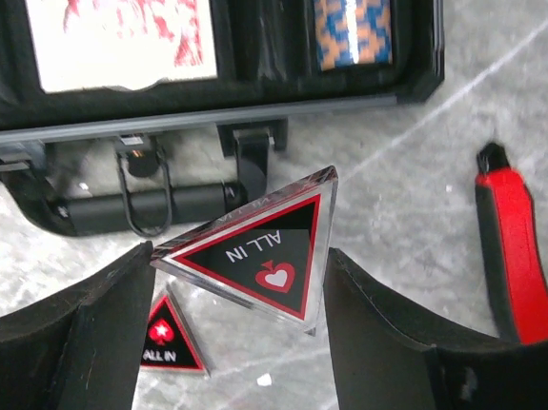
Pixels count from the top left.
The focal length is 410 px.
depth of the case handle at pixel [138, 205]: 23.0 centimeters
the spot at pixel [494, 126] camera distance: 28.1 centimeters
the spot at pixel [528, 107]-the spot at pixel [60, 161] closer to camera: the spot at pixel [60, 161]
real distance the case handle at pixel [138, 205] to the spot at pixel [456, 188]: 20.8 centimeters
camera distance difference the spot at pixel [456, 188] vs the spot at pixel [144, 36]: 7.9 centimeters
